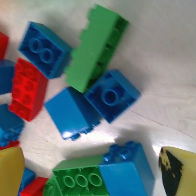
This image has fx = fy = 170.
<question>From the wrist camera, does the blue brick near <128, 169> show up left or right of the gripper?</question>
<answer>right</answer>
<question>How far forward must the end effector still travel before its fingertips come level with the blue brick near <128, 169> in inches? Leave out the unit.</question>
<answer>0.9</answer>
